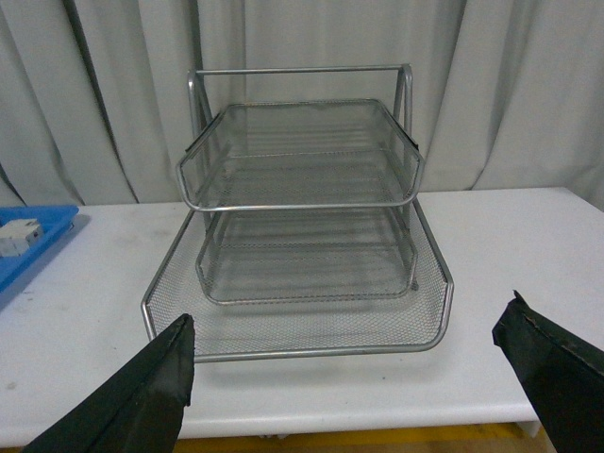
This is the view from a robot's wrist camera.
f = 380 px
point <586, 109> or point <416, 151> in front: Point <416, 151>.
point <123, 242> or point <530, 348> in front: Point <530, 348>.
point <34, 276> or point <100, 226> in front: Point <34, 276>.
depth reading for point <428, 101>: 0.663 m.
